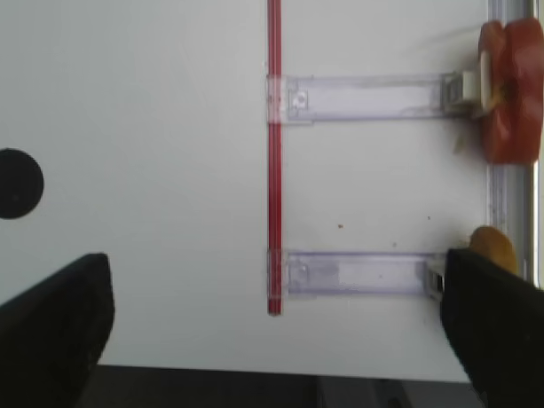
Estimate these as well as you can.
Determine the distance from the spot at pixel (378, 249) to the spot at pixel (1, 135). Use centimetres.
around 32.5 cm
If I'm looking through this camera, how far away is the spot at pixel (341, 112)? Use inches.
around 13.2 in
